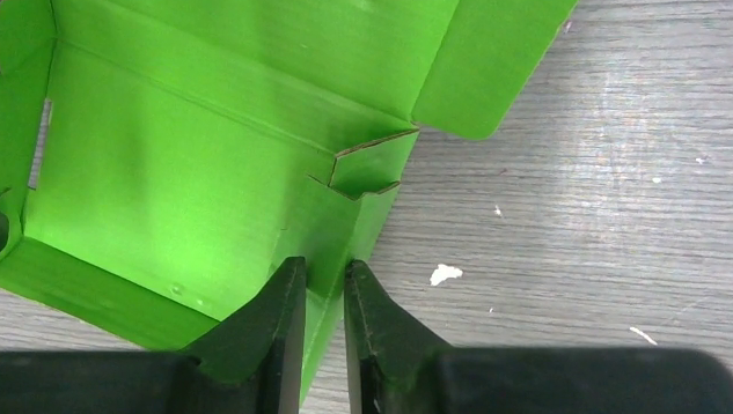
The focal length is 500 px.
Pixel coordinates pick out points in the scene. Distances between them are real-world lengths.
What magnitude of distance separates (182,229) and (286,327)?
0.090 m

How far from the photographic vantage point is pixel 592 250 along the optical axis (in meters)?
0.157

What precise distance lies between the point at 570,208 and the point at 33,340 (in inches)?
8.56

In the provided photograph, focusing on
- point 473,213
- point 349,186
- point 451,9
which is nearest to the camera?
point 451,9

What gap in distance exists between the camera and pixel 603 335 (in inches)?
6.49

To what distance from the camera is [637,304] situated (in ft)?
0.526

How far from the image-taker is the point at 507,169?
15.4cm

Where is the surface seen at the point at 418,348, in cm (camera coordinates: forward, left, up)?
(8.3, -0.8, -2.3)

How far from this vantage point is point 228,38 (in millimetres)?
132

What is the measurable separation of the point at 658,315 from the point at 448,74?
0.105 metres

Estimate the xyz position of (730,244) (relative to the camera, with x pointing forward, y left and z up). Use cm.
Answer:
(15.1, -10.5, -1.1)

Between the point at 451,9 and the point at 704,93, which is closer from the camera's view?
the point at 451,9

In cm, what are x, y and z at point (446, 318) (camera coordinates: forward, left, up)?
(17.1, -2.7, -3.8)

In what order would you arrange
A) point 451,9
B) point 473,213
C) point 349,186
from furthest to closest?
point 473,213, point 349,186, point 451,9

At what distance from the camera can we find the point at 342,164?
12.9cm

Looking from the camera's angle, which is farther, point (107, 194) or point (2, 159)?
point (107, 194)

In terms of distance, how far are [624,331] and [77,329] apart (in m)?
0.205

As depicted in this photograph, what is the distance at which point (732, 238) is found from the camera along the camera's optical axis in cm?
15.0

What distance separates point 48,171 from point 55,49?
0.043m

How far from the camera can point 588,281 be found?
160 millimetres

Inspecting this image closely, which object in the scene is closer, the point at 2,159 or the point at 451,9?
the point at 451,9

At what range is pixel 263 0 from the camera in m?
0.122

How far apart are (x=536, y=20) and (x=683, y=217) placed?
8.5 centimetres
